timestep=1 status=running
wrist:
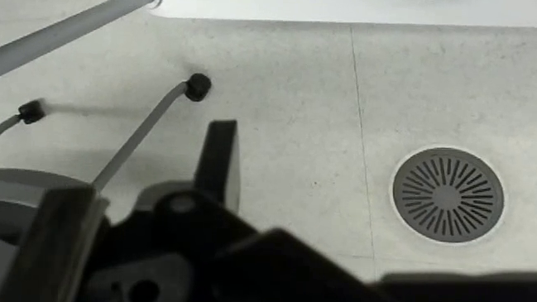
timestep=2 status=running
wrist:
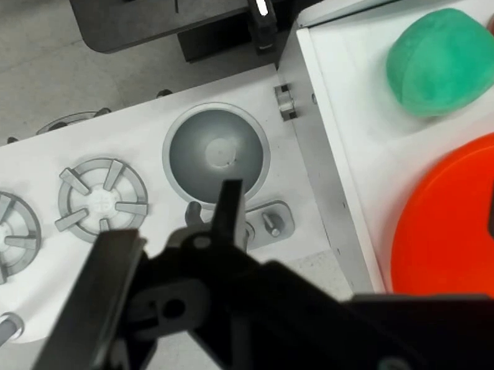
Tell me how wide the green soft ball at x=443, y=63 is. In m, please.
Approximately 0.06 m.
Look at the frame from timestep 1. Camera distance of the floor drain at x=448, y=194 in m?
Approximately 1.30 m.
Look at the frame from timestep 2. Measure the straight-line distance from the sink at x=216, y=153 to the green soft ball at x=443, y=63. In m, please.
Approximately 0.52 m.
